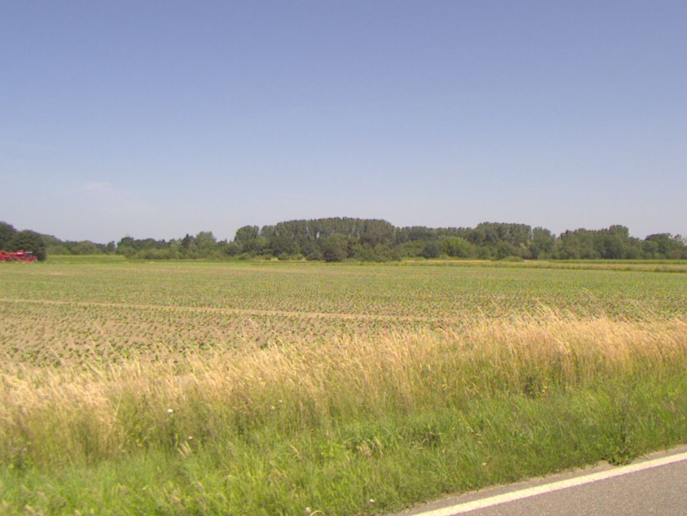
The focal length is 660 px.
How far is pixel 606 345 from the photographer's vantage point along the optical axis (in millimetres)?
8127

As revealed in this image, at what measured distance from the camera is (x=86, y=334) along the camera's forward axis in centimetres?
2060

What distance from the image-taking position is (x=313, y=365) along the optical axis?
25.2 feet

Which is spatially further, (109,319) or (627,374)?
(109,319)

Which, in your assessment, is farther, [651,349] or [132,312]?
[132,312]

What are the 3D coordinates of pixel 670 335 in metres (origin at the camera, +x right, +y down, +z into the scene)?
(4.63, 1.04, 9.28)

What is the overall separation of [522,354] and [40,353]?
11214mm

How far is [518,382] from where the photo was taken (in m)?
7.15

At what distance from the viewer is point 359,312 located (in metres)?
28.0

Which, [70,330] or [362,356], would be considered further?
[70,330]

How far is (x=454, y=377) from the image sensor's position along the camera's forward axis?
23.5 ft

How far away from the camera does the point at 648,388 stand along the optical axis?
7035 millimetres

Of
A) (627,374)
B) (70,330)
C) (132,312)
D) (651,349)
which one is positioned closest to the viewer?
(627,374)

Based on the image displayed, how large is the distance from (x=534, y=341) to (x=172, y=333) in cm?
1368

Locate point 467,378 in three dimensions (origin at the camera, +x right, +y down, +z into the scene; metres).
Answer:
(1.31, 1.21, 6.97)

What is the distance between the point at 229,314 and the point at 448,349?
2149 cm

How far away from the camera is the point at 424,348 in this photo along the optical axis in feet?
26.6

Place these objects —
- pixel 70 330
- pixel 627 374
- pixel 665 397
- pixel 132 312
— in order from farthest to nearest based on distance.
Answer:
pixel 132 312 → pixel 70 330 → pixel 627 374 → pixel 665 397

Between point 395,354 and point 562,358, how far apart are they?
2146 millimetres

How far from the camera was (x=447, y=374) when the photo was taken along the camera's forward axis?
6.95 m

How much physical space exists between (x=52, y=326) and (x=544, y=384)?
66.1ft

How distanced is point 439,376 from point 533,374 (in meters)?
1.08

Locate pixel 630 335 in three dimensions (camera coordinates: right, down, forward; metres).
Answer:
(3.73, 0.97, 8.53)
